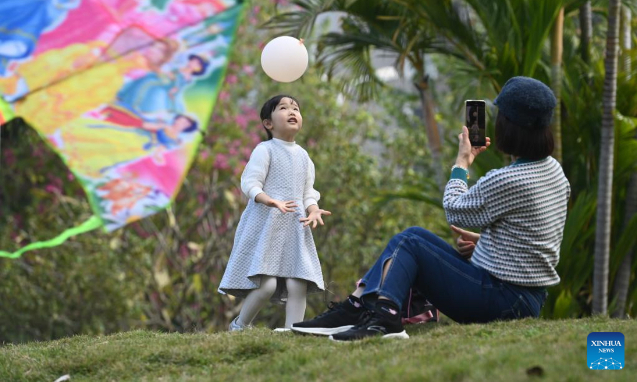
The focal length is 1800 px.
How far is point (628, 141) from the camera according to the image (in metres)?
13.9

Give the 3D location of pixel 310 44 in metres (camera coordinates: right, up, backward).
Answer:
(-0.11, 1.91, -23.35)

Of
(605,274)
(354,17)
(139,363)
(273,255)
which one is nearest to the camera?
(139,363)

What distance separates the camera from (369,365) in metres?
6.48

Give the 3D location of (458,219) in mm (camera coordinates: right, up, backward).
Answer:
(603, -125, -7754)

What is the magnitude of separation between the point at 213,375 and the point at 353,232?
15360mm

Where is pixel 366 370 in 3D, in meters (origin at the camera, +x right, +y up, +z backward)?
(0.17, -0.63, -6.31)

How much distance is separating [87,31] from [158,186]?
1.62 metres

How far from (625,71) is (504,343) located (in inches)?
295

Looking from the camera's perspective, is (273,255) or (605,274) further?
(605,274)

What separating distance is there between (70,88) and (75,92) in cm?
7

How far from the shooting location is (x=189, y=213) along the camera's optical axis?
23.5m

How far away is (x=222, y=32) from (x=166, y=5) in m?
0.66

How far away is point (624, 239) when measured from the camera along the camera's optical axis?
14.0 metres

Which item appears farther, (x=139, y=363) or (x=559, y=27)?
(x=559, y=27)

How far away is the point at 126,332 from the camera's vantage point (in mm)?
9301

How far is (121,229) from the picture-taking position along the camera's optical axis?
2120 cm

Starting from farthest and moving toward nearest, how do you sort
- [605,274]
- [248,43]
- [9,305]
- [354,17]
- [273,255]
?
1. [248,43]
2. [9,305]
3. [354,17]
4. [605,274]
5. [273,255]

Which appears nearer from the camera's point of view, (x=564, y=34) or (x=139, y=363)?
(x=139, y=363)

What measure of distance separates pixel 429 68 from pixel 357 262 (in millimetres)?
14057

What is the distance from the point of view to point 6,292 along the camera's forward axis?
20.3 meters

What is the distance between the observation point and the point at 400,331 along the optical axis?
7.55 meters

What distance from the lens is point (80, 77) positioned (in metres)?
15.2
